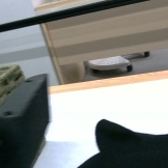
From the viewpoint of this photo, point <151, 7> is 132 centimeters away.
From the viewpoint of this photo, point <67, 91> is 47 centimeters away.
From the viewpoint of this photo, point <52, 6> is 145 centimeters away.
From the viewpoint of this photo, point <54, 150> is 31 centimeters away.
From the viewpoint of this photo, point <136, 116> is 33 centimeters away.
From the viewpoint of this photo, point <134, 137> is 26 centimeters away.
